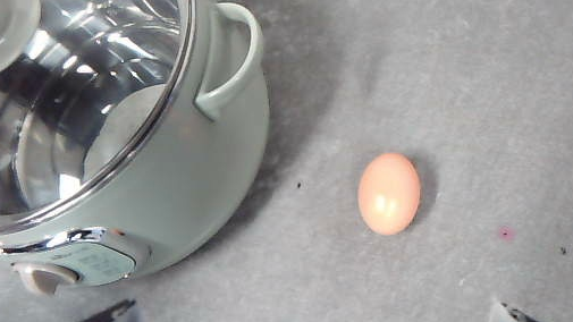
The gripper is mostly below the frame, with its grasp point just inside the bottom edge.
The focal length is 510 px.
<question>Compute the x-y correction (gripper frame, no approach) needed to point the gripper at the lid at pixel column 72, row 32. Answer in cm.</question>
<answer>Left: 19.8 cm, then up: 6.0 cm</answer>
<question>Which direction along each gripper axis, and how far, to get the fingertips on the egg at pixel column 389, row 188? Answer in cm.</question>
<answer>Right: 4.3 cm, then down: 3.5 cm, then forward: 21.1 cm</answer>
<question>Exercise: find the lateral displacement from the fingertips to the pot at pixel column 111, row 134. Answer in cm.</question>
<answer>Left: 18.4 cm</answer>
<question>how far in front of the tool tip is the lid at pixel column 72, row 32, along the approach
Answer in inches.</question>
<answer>12.2 in</answer>
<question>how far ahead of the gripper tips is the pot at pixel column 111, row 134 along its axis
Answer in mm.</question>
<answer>323 mm</answer>
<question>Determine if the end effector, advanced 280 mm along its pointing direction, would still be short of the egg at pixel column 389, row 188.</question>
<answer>Nope</answer>
